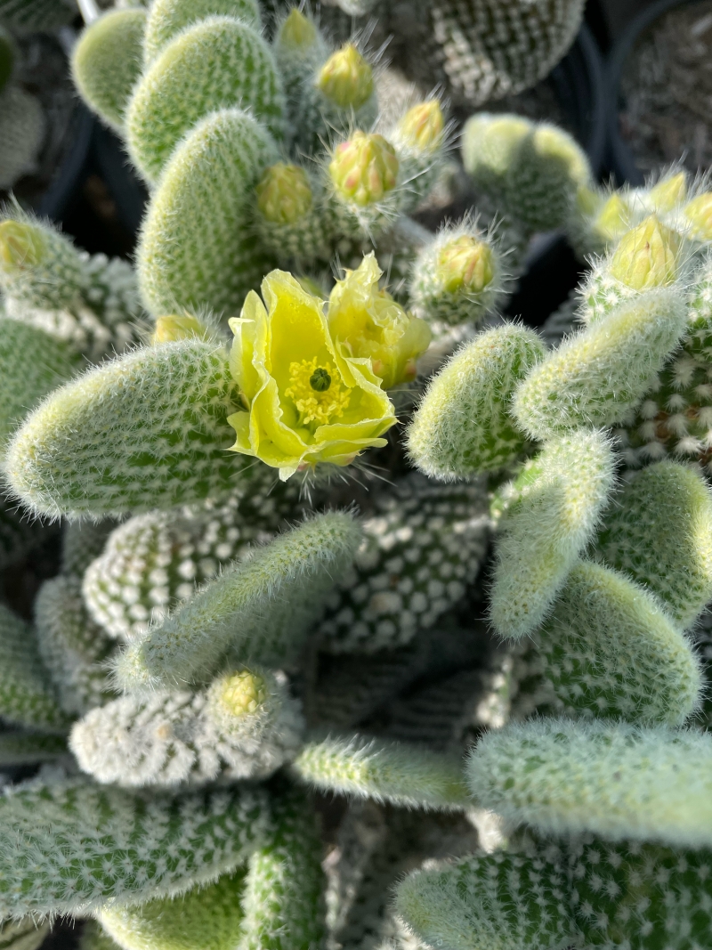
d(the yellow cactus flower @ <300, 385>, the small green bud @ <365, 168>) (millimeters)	57
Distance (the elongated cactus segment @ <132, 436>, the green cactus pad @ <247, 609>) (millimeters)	45
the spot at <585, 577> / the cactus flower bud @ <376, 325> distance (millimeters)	75
